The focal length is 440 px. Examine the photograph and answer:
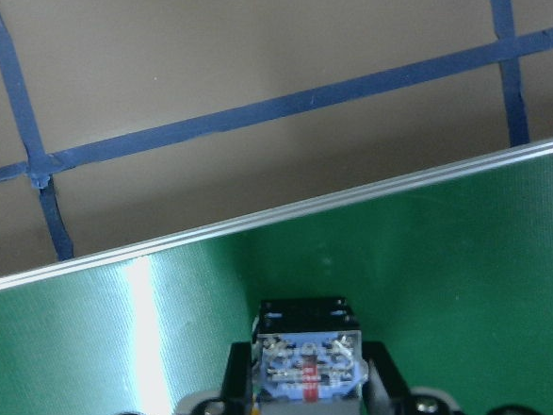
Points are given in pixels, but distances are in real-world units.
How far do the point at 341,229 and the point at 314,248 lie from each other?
0.041ft

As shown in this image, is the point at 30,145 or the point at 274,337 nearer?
the point at 274,337

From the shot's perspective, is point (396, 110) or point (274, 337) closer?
point (274, 337)

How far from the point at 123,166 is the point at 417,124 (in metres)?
0.152

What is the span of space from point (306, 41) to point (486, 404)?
17.9 cm

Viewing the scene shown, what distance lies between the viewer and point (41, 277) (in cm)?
16.6

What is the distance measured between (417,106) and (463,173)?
0.075 m

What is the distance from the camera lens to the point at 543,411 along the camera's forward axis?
0.566ft

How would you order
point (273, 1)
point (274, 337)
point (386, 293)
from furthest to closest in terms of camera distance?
1. point (273, 1)
2. point (386, 293)
3. point (274, 337)

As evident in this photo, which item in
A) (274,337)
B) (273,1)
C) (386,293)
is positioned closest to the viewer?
(274,337)

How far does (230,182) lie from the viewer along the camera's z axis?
8.98 inches

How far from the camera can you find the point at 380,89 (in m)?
0.222

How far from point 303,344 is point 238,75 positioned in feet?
0.448

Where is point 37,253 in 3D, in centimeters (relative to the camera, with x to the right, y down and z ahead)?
(-12.7, 2.4, 23.2)

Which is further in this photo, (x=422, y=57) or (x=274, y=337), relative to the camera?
(x=422, y=57)

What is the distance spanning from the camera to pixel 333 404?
14.3cm

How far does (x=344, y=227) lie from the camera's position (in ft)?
0.535

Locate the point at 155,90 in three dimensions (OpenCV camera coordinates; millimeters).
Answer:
(-61, -59, 220)

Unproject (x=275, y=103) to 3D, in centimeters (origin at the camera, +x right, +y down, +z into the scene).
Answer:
(0.0, -5.3, 22.2)

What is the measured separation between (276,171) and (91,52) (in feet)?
0.357

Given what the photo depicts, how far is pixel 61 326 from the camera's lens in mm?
169

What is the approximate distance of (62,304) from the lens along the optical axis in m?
0.168

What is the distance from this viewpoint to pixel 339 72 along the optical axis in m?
0.220
